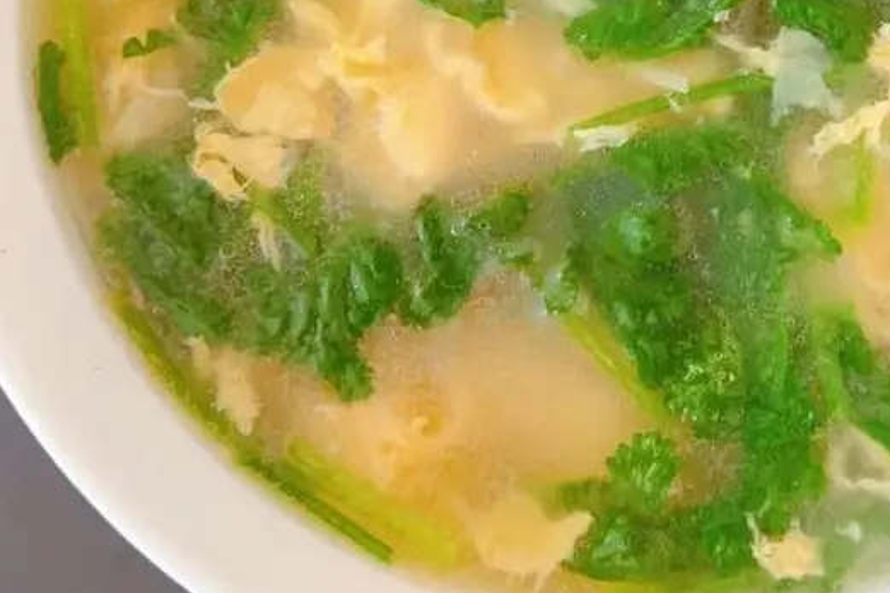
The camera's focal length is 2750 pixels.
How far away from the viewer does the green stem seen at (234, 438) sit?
Approx. 308 mm.
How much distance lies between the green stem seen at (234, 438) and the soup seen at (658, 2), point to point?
Approx. 68 mm.
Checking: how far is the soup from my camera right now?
Approx. 311 mm.
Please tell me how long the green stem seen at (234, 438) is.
Approx. 41 mm.
